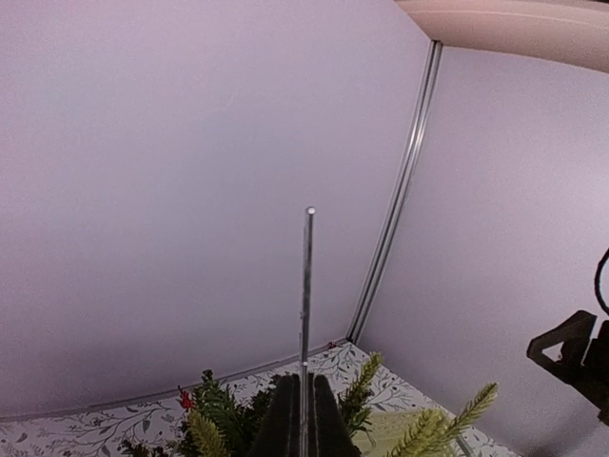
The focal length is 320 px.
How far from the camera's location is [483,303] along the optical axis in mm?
714

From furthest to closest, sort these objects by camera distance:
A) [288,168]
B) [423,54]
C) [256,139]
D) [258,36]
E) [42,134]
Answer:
[423,54], [288,168], [256,139], [258,36], [42,134]

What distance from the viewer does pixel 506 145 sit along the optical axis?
2.208 ft

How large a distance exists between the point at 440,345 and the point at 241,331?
21.06 inches

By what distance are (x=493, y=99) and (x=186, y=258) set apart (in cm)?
79.9

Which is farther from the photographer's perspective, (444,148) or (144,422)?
(444,148)

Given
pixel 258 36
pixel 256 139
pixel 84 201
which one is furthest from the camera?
pixel 256 139

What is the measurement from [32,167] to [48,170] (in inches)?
0.92

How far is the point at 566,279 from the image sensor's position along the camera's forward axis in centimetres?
56.0

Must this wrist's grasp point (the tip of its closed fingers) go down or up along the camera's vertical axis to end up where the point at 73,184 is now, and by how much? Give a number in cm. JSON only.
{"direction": "up", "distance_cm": 10.7}

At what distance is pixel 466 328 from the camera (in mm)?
742

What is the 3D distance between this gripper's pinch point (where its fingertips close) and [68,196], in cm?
43.8

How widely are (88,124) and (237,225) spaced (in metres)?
0.311

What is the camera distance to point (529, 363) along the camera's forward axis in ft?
1.985

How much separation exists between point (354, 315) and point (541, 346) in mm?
807

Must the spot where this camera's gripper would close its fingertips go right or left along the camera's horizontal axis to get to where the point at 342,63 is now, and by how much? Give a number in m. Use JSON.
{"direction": "right", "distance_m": 0.083}

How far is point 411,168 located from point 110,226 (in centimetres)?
75.5

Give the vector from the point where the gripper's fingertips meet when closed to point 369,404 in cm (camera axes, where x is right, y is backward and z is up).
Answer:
(16.4, -59.6, -38.2)

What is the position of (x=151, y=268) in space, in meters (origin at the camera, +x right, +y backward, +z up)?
(-0.249, -0.496, -0.074)

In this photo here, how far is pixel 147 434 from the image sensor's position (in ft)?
1.499

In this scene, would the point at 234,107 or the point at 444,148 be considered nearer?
the point at 234,107

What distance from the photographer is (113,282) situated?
17.92 inches

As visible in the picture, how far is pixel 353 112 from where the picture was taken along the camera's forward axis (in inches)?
26.74

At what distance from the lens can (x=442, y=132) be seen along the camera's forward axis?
806 millimetres

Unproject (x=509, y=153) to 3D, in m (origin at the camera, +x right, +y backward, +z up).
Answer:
(0.506, -0.668, 0.172)

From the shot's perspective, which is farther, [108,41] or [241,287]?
[241,287]

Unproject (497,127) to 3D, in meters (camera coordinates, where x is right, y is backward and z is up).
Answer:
(0.489, -0.688, 0.243)
